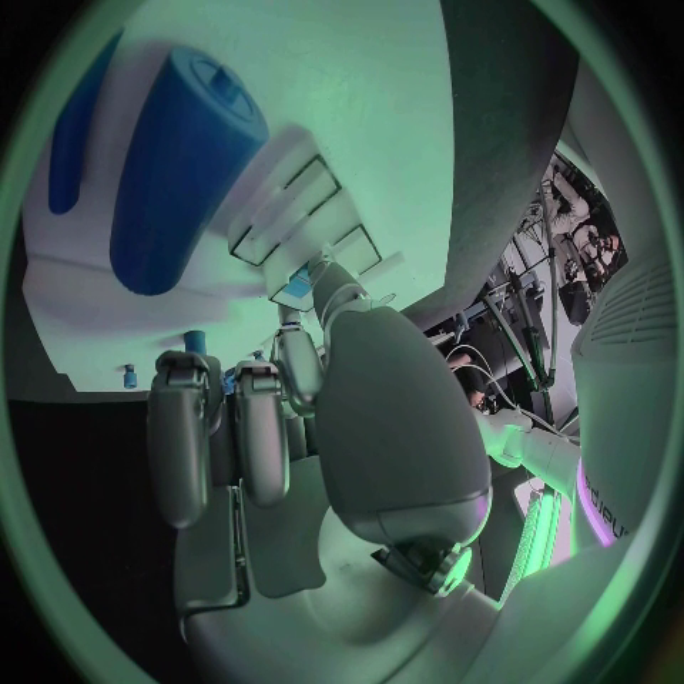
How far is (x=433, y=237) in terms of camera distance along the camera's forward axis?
15.0cm

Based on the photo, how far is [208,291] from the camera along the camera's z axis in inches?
4.39

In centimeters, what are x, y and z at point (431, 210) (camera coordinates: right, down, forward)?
(6.9, -7.7, 11.9)

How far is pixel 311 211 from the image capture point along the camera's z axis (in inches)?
3.11

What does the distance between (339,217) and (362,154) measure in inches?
1.08

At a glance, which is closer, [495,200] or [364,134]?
[364,134]

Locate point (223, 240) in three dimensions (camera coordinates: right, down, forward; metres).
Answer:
(-0.061, -0.043, 0.086)

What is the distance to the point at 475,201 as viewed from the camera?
122 millimetres

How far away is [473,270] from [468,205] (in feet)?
0.603

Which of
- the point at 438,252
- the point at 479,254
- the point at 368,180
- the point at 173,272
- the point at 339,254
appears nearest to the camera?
the point at 173,272

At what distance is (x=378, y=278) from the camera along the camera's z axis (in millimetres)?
174

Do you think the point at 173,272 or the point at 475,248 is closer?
the point at 173,272

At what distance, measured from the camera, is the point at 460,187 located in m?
0.105

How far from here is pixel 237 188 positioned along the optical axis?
0.068 m

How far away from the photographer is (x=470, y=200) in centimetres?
11.9

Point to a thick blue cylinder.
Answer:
[185, 164]

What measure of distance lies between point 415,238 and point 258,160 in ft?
0.426

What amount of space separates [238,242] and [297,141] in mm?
44
